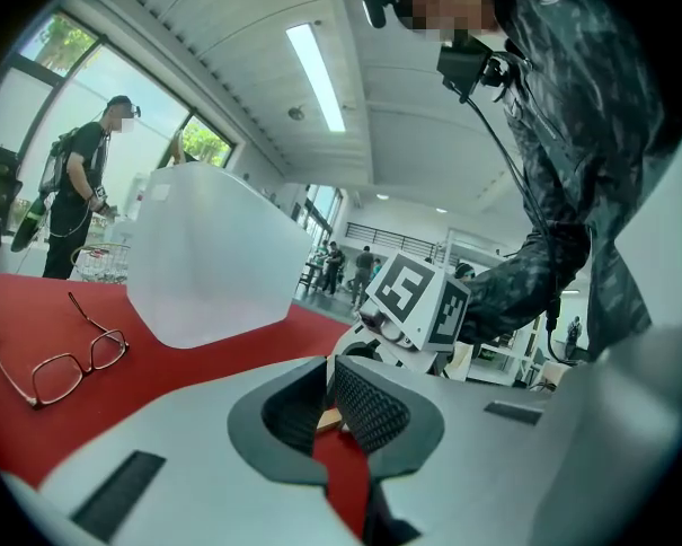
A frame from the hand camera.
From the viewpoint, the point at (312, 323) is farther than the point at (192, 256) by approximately 35.6 cm.
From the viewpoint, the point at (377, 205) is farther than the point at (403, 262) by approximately 422.5 cm.
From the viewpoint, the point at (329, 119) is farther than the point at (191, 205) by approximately 139.2 cm.
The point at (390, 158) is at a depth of 241.1 cm.
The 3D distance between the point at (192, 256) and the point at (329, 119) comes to 222.2 cm.
